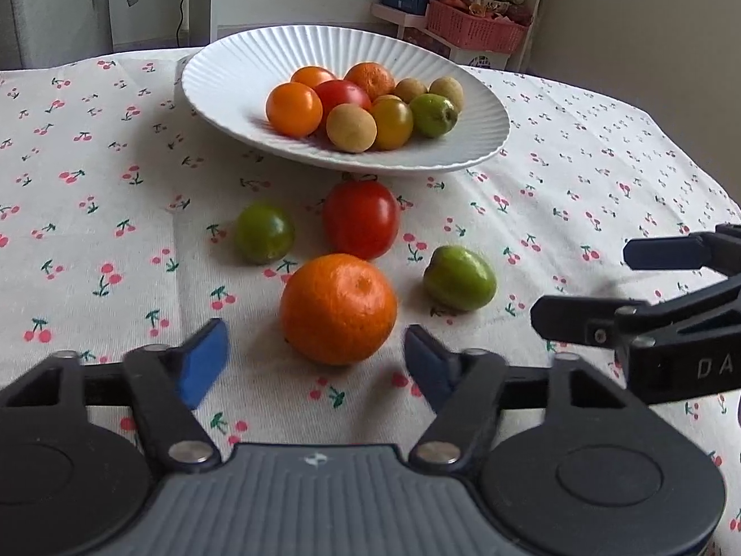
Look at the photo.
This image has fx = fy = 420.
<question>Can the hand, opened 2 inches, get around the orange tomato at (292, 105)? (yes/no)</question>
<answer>yes</answer>
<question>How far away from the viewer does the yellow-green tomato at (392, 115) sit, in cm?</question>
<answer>23.5 centimeters</answer>
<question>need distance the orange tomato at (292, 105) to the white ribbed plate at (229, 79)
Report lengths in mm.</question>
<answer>67 millimeters</answer>
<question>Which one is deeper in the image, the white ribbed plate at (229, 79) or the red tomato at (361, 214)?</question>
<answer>the white ribbed plate</answer>
